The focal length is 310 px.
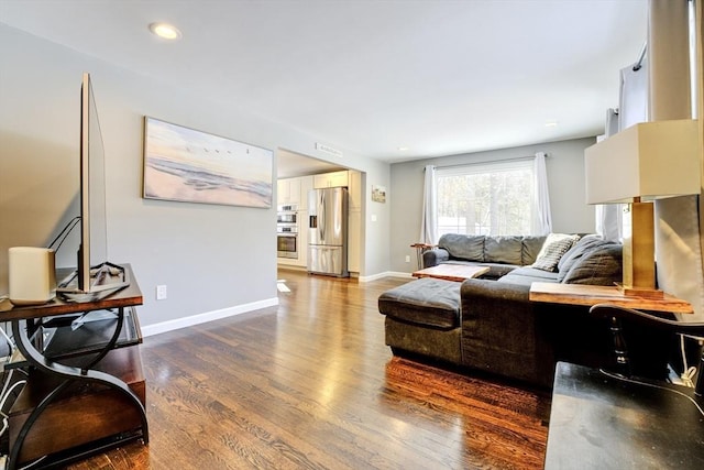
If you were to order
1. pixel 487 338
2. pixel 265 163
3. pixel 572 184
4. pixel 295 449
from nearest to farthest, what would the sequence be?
pixel 295 449
pixel 487 338
pixel 265 163
pixel 572 184

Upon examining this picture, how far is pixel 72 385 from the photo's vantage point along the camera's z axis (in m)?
1.29

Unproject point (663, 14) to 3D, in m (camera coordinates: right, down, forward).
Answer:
(1.44, -1.01, 1.43)

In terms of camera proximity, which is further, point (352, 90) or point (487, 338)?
point (352, 90)

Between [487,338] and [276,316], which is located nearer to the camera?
[487,338]

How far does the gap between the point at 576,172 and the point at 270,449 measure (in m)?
5.17

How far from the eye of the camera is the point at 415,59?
243 centimetres

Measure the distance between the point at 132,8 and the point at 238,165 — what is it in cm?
159

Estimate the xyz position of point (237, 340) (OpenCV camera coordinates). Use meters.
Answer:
(-0.97, 0.89, 2.63)

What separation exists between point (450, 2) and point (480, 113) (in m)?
1.95

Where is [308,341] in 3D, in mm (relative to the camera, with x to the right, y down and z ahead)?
(-367, 900, 2629)

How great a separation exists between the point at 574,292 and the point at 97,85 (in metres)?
3.46

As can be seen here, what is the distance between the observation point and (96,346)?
4.56 feet

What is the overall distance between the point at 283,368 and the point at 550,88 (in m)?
3.37

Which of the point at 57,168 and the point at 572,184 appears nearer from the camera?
the point at 57,168

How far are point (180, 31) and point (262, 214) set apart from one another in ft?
6.27

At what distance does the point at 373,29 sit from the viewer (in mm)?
2059

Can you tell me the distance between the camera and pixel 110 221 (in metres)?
2.48

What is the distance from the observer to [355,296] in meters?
4.43

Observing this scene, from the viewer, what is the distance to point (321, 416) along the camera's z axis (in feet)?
5.21

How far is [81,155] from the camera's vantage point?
3.58 feet

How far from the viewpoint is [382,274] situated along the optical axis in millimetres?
6207

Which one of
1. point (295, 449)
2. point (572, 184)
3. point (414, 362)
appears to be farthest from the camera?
point (572, 184)
